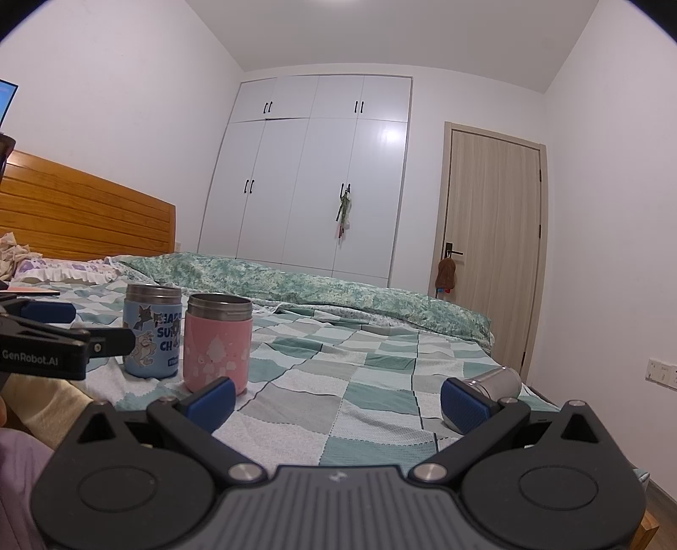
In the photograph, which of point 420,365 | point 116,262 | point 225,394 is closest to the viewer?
point 225,394

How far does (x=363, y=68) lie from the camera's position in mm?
2392

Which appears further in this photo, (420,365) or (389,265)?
(389,265)

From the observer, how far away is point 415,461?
0.250m

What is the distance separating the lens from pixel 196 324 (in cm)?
32.1

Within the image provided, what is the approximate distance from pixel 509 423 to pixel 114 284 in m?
1.390

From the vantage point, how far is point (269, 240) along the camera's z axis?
257.1 centimetres

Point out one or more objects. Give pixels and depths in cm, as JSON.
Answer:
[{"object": "fallen steel cup", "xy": [493, 381], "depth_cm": 35.4}]

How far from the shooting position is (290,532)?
42mm

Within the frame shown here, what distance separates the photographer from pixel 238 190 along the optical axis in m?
2.625

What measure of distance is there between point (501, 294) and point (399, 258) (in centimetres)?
85.6

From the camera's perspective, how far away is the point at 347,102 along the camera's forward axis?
2426 millimetres

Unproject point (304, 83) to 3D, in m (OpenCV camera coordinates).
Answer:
(-0.360, -2.143, 2.495)

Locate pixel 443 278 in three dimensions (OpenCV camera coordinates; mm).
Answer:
(766, -200, 2278)

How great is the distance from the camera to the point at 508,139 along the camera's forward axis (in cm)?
216.6

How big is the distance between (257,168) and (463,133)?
184.1 centimetres

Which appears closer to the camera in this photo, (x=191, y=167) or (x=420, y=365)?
(x=420, y=365)

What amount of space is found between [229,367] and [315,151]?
2.565 meters
